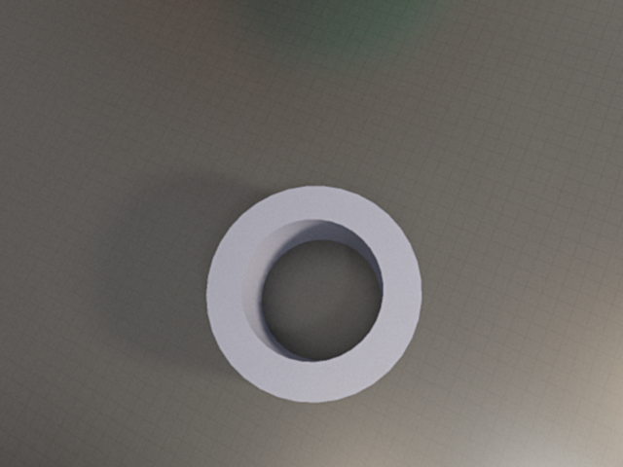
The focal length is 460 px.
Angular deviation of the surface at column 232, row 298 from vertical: 90 deg
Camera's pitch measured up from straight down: 16 deg
